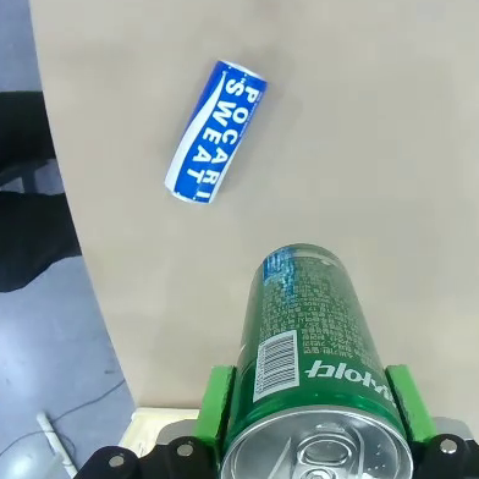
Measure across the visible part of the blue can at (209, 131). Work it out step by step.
Real size ~ 4.9 cm
Edges: (189, 122), (238, 145)
Size in pixels = sqrt((238 - 189)**2 + (145 - 122)**2) = 54 px
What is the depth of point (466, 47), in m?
0.365
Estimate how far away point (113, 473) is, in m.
0.091
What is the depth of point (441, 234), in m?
0.435
